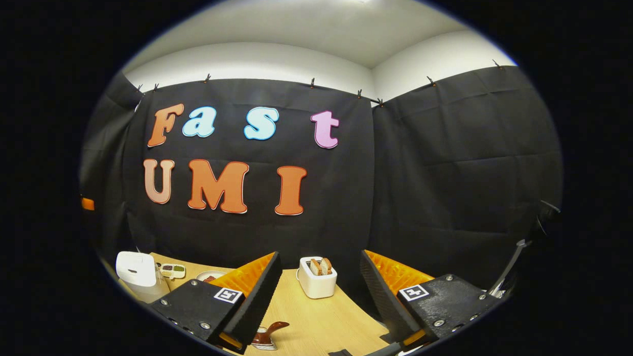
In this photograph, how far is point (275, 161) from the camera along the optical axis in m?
0.932

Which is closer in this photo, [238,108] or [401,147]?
[238,108]

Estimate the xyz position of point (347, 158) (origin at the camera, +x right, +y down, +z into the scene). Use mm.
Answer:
(213, -158, 1126)

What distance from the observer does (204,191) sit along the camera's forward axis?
777 mm

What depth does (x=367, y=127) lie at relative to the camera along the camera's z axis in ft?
4.107

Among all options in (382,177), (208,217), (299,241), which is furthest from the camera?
(382,177)

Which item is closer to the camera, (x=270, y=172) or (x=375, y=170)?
(x=270, y=172)

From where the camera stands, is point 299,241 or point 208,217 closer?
point 208,217

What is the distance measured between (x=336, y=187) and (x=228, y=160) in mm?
697

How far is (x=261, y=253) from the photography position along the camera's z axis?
34.50 inches

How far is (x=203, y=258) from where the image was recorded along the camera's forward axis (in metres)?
0.740

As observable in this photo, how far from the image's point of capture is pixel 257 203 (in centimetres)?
88.8

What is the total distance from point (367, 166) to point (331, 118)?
46.8 centimetres

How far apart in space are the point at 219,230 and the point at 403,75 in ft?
7.274

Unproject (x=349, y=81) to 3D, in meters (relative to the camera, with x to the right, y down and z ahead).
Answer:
(0.361, -1.231, 1.538)

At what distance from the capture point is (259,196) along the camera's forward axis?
2.937 ft

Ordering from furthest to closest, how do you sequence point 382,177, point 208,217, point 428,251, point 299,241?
1. point 382,177
2. point 299,241
3. point 208,217
4. point 428,251

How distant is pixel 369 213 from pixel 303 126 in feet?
2.665

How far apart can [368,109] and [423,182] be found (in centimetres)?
89.0

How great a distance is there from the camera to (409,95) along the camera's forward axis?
1.027m

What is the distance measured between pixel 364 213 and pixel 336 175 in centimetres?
35.7

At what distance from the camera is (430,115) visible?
83.5cm

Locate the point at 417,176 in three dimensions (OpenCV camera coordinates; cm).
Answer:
(61.8, -1.4, 87.9)
